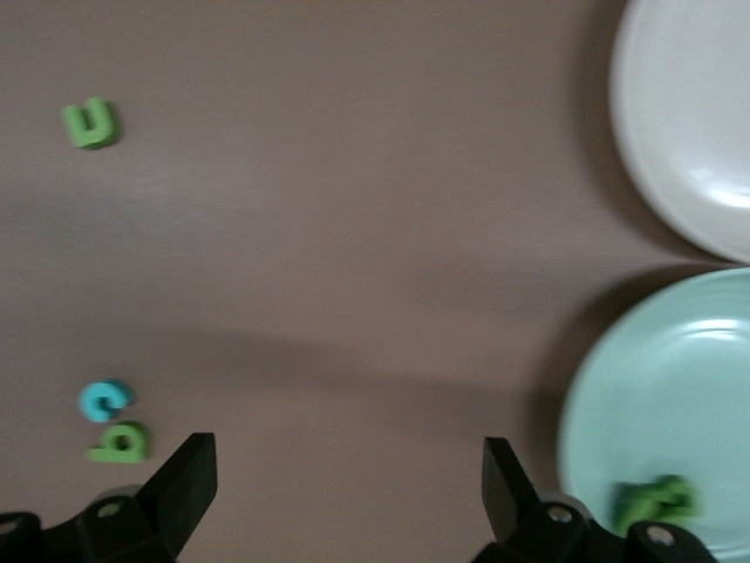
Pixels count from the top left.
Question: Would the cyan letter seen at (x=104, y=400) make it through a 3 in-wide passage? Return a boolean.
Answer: true

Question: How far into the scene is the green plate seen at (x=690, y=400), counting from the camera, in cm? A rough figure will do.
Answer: I'd say 27 cm.

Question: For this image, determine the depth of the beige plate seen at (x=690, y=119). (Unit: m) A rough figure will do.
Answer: Estimated at 0.25 m.

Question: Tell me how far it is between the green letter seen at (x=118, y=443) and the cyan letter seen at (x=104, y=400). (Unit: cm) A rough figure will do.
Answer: Roughly 3 cm.

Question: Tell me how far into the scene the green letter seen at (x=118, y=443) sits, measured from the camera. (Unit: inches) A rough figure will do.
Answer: 11 in, roughly.

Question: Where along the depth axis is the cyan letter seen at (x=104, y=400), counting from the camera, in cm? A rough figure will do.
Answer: 28 cm from the camera.

